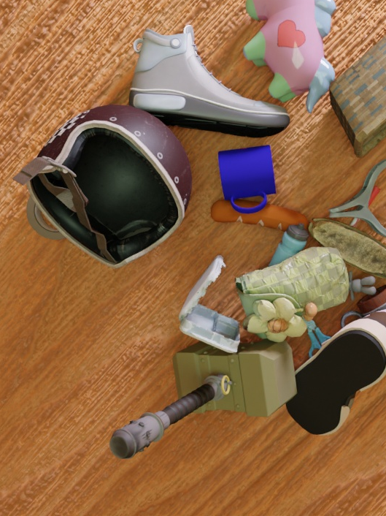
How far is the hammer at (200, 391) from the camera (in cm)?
97.9
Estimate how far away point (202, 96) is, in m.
1.020
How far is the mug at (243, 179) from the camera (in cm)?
107.6
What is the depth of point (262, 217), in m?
1.091
